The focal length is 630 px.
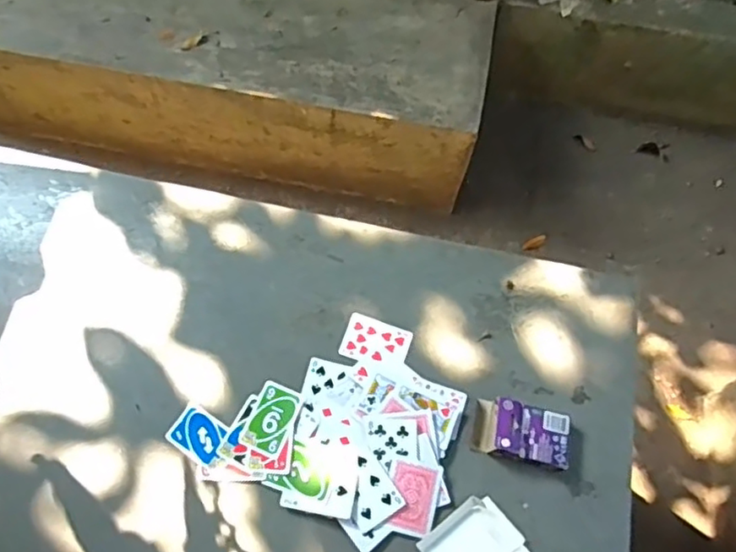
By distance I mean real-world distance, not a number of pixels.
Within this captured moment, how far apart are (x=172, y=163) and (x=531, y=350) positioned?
1.243 meters

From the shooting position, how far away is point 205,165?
67.50 inches

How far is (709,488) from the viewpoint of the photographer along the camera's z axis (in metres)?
1.450

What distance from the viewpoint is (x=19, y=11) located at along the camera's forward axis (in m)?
1.483

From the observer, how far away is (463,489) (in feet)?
2.538

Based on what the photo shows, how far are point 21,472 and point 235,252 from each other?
398mm

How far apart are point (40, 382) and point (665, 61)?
5.286 ft

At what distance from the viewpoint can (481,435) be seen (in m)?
0.808

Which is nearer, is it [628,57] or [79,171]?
[79,171]

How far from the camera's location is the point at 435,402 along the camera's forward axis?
0.809 metres

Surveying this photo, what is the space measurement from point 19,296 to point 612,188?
4.947 ft

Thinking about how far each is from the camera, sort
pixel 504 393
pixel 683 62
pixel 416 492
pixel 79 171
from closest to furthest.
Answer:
pixel 416 492
pixel 504 393
pixel 79 171
pixel 683 62

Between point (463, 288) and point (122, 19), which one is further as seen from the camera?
point (122, 19)

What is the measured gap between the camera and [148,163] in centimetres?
176.5

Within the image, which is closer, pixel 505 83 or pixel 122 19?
pixel 122 19

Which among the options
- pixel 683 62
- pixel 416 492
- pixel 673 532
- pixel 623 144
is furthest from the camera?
pixel 623 144

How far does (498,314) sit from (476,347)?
2.35 inches

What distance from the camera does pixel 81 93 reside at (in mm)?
1528

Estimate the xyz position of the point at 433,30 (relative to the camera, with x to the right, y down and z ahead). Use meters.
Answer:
(0.146, -0.567, 1.488)

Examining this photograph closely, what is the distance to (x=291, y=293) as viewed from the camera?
2.871 feet

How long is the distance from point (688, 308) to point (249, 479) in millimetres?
1363

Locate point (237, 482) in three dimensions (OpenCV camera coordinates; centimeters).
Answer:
(-16.2, 25.5, 76.1)

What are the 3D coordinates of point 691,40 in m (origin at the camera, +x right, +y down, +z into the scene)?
(0.767, -0.564, 1.604)
